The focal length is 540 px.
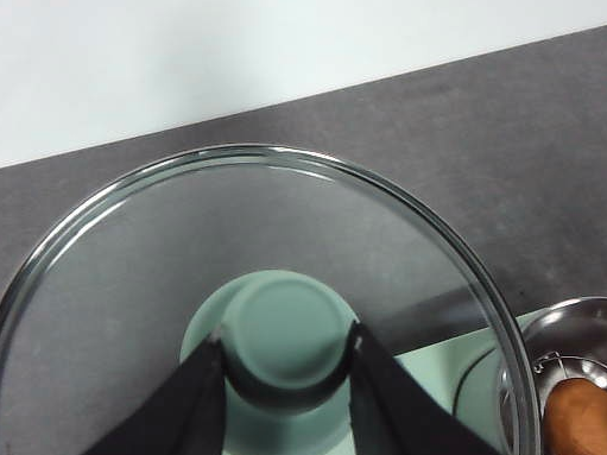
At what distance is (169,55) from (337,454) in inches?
17.34

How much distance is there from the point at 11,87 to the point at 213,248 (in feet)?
0.754

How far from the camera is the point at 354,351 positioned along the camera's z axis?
108mm

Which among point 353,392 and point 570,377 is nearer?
point 353,392

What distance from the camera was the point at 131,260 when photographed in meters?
0.483

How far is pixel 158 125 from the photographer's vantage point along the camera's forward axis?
0.578 metres

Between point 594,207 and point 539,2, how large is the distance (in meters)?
0.244

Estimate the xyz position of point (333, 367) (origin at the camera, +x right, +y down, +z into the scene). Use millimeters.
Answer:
(6, 27, 105)

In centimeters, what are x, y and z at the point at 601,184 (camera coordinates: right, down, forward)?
(31.1, -4.5, 57.6)

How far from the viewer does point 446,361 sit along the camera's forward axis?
0.437 metres

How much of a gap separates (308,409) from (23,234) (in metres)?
0.493

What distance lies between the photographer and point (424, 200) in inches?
21.88

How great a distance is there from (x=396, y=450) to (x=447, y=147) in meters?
0.541

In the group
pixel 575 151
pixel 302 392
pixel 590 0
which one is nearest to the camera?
pixel 302 392

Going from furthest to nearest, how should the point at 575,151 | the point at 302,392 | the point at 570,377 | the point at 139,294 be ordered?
1. the point at 575,151
2. the point at 139,294
3. the point at 570,377
4. the point at 302,392

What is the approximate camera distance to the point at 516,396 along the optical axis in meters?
0.160

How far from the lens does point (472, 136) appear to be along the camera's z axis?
1.960ft

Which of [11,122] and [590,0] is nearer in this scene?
[11,122]

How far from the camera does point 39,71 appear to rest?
470 mm

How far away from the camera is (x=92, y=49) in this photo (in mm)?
470

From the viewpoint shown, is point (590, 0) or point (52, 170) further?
point (590, 0)

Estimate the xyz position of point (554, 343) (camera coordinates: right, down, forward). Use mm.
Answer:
(165, 77, 365)
